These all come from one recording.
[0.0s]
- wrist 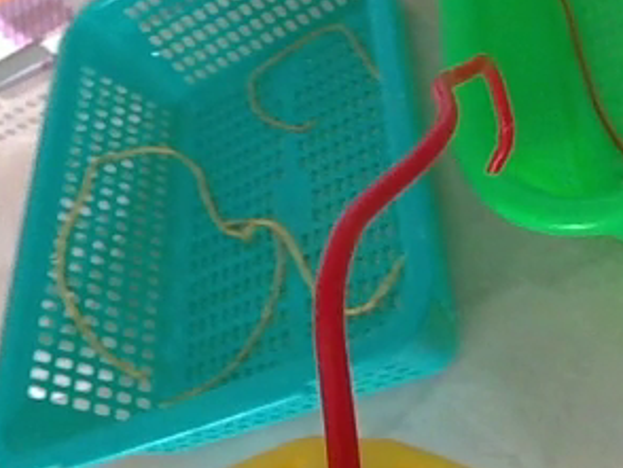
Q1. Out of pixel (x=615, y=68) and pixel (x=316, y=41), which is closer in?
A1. Pixel (x=615, y=68), by the look of it.

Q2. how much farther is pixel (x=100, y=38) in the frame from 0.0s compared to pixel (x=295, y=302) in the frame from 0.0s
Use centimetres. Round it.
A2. Close to 11 cm.

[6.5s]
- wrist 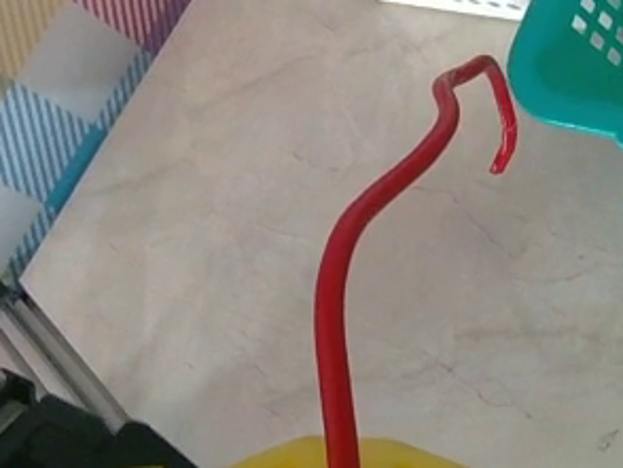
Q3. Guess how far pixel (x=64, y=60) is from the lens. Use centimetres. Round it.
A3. Its depth is about 75 cm.

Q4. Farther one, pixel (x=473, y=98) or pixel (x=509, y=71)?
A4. Pixel (x=473, y=98).

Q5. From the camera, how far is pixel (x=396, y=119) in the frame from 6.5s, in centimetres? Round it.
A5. About 52 cm.

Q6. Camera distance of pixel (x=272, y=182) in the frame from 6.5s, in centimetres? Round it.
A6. It's about 58 cm away.

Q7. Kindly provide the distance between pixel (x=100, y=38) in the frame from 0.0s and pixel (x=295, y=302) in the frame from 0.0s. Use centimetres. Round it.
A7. They're about 26 cm apart.

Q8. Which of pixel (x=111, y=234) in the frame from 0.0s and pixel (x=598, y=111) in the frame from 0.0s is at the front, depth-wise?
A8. Pixel (x=598, y=111) in the frame from 0.0s, I think.

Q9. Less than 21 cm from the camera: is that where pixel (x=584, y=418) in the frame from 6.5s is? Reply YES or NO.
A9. NO

